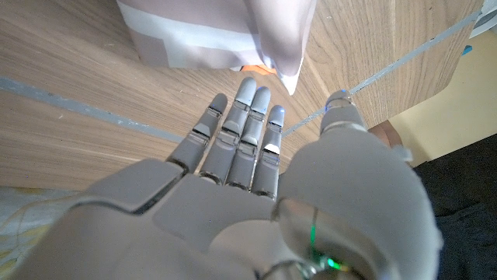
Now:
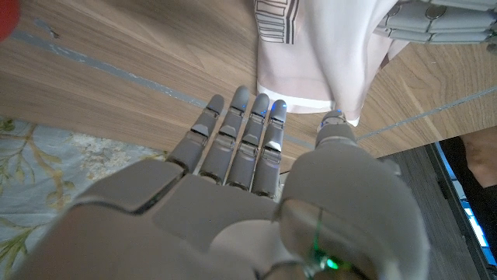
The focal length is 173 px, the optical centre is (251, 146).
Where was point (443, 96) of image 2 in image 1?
[345, 76]
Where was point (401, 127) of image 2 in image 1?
[315, 122]
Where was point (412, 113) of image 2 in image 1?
[322, 102]
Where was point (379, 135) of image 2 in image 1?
[296, 133]
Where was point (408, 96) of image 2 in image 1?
[313, 75]
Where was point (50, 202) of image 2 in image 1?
out of view
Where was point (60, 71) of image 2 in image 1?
out of view
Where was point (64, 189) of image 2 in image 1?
out of view
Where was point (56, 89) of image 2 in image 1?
out of view
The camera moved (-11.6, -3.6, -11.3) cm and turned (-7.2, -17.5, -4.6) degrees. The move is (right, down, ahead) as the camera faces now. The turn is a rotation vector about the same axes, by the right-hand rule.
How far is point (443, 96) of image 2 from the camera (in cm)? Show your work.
Match in image 1: (345, 76)
Lens distortion: small, but non-square pixels can throw off triangulation
Depth ≈ 32.6 cm
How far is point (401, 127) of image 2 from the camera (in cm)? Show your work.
Match in image 1: (315, 122)
Lens distortion: small
Corrected for the turn = (315, 122) rotated by (7.2, 17.5, 4.6) degrees = (392, 101)
Disparity in y = 101 - 127 = -26 px
Pixels from centre = 101 - 146 = -45 px
Depth = (focal length * move down - pixels from centre * move ahead) / disparity = (173 * (-3.6) - (-45) * (-11.3)) / (-26) = (-622.8 - 508.5) / (-26) = -1131.3 / (-26) = 43.5 cm
